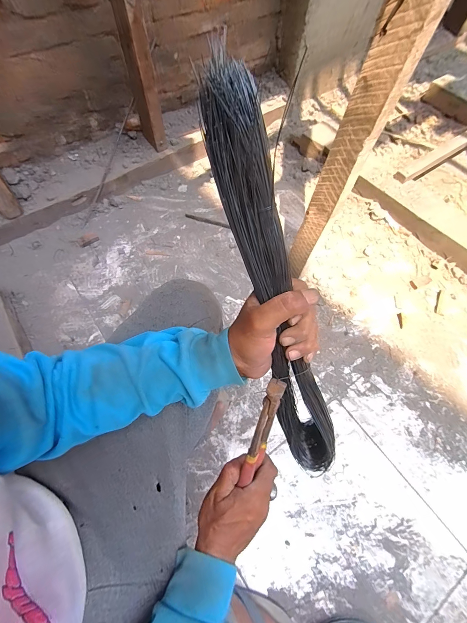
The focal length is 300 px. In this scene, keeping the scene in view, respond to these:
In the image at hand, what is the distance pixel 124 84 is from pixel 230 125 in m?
0.989

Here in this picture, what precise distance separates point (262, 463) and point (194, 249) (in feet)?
2.296

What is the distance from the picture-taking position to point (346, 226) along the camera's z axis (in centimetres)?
98.4

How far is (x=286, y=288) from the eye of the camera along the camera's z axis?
27.3 cm

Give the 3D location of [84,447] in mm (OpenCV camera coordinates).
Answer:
(-187, 170, 372)

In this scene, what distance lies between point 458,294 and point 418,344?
225 mm

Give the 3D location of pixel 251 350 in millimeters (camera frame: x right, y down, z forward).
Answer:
(17, 37, 281)

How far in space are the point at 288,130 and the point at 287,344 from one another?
1167 mm

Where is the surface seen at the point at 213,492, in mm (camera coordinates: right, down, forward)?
(-25, 218, 357)

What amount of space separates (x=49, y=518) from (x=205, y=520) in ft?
0.580

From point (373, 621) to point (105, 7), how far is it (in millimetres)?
1516

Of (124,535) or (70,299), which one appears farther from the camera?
(70,299)

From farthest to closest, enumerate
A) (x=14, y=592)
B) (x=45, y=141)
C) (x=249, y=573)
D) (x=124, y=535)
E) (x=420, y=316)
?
(x=45, y=141)
(x=420, y=316)
(x=249, y=573)
(x=124, y=535)
(x=14, y=592)

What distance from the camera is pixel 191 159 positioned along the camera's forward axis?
1.079 meters

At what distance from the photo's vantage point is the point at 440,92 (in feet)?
4.065

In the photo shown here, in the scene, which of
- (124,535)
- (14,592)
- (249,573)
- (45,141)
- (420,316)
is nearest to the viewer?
(14,592)

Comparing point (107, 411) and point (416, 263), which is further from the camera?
point (416, 263)

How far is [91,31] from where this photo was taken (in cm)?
80.9

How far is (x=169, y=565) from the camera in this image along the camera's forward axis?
34.2 cm

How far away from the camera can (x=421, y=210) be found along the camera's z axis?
0.916 meters

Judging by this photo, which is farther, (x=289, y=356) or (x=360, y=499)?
(x=360, y=499)

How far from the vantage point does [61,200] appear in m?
0.920

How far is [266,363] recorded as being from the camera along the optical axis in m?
0.306
